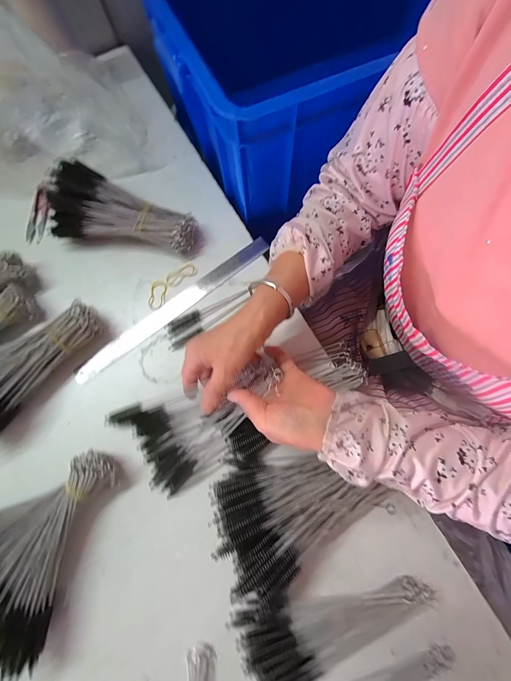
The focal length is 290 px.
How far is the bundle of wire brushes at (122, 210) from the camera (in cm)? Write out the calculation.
Edge pixels: (47, 198), (195, 219)
Actual span ~ 21.8 cm
Span in the image = sqrt((195 - 47)**2 + (219 - 198)**2) = 149 px
Depth = focal length * actual span / span in the image = 290 * 21.8 / 149 = 42.4 cm
